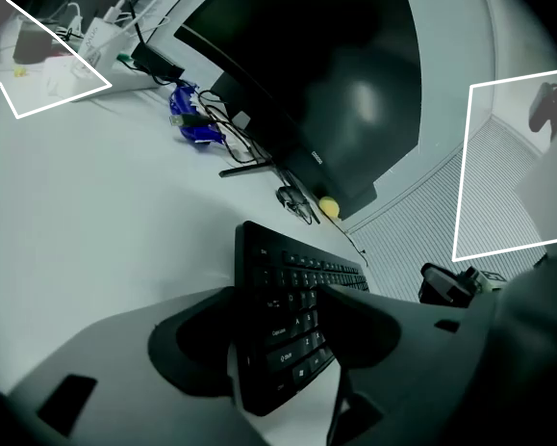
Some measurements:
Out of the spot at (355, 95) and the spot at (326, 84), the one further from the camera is the spot at (355, 95).
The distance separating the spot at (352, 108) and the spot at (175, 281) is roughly 0.36 metres.
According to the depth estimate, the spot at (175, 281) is 0.08 metres from the camera.
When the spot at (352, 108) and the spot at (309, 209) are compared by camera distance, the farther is the spot at (309, 209).
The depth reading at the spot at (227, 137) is 0.19 metres.
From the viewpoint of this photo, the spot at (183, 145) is 0.15 metres away.
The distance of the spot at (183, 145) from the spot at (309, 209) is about 0.28 metres.
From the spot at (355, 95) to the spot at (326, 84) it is 0.07 metres.
